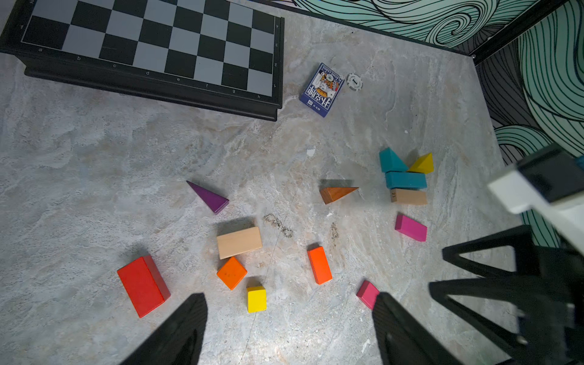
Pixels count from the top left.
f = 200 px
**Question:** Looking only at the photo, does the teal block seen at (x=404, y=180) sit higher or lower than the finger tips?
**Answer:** higher

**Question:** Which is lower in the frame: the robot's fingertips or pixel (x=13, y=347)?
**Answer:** pixel (x=13, y=347)

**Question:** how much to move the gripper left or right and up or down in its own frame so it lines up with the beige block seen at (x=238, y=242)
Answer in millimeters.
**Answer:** left by 68 millimeters; down by 103 millimeters

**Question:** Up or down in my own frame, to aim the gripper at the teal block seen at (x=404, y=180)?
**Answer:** down

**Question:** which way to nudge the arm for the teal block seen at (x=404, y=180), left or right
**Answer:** right

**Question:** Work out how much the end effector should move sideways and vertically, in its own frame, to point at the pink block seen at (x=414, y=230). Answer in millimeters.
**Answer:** right by 243 millimeters; down by 159 millimeters

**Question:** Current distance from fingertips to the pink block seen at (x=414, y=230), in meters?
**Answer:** 0.38 meters

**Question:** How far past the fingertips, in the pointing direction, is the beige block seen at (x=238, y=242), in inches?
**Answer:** 6 inches

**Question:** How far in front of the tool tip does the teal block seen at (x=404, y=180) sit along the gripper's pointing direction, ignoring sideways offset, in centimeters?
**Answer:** 31 centimeters

